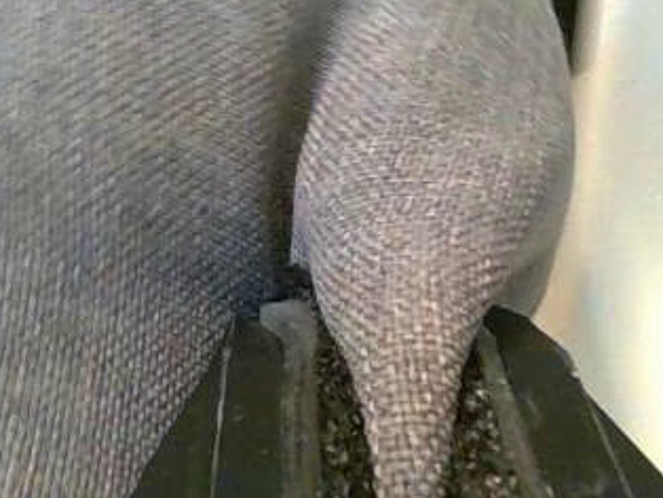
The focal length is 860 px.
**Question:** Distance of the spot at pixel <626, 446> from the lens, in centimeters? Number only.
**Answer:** 6.8

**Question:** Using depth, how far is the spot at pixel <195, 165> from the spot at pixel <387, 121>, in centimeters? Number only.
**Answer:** 2.2

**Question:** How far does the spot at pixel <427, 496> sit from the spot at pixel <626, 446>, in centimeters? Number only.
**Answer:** 1.6

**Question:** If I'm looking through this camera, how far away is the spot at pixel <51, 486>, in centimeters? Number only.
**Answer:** 8.0

